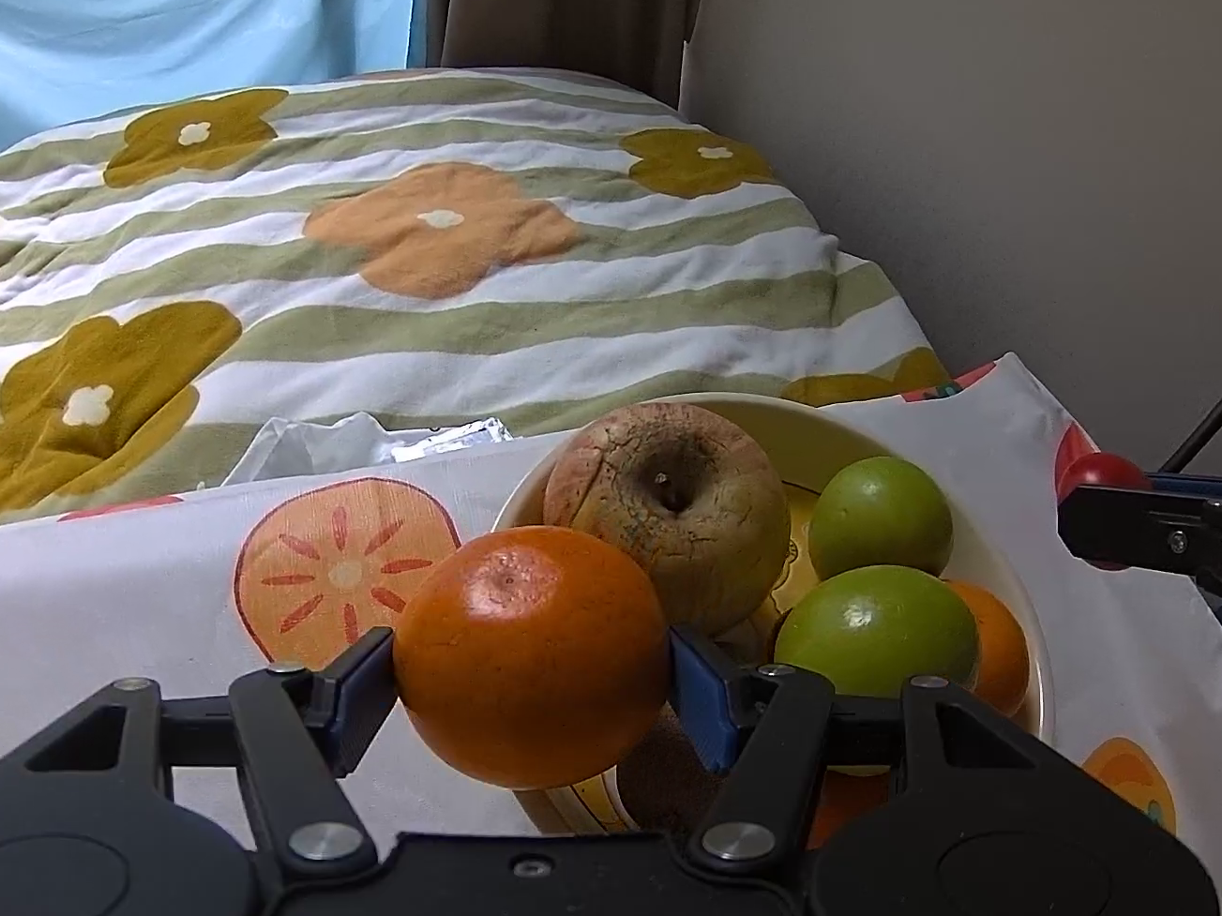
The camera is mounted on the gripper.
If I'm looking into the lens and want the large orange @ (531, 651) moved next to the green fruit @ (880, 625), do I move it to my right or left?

left

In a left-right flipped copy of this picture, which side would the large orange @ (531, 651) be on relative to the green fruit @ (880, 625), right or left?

right

